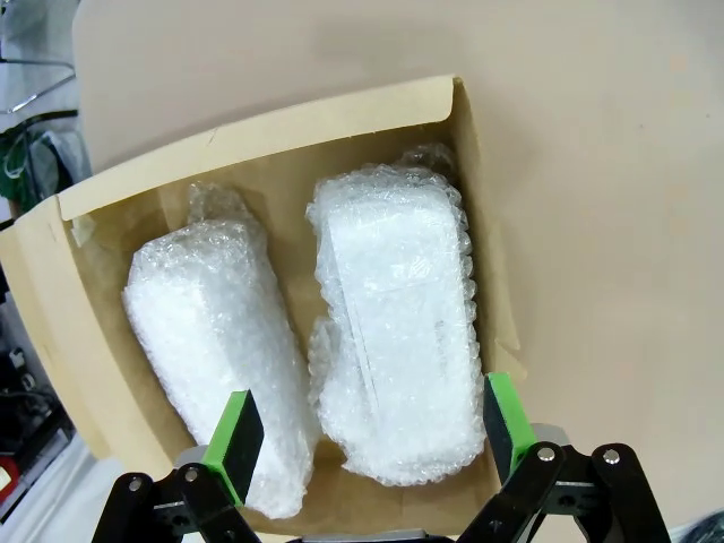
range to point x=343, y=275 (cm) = 15.1
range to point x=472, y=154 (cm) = 13.7
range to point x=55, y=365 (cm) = 28.1
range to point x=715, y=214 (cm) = 19.5
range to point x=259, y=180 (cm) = 22.5
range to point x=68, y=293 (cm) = 18.1
